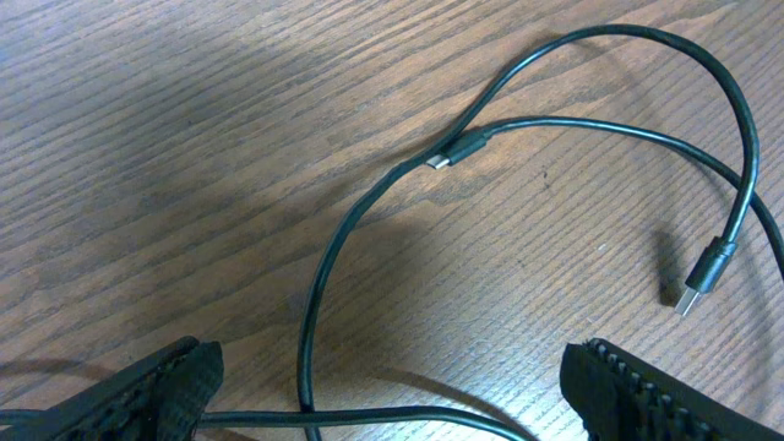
Query: Measure the sideways offset of the small plug near x=717, y=255 from the jaws. (in cm) A rough figure will do.
Result: Right: 13 cm.
Query: From the fingertips, how far forward (along the gripper axis) is the small plug near x=717, y=255 (cm)? A rough figure will do.
Result: 7 cm.
